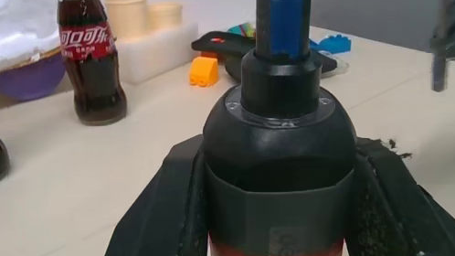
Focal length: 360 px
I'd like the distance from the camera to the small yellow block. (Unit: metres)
Roughly 0.506 metres

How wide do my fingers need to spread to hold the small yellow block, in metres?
Roughly 0.039 metres

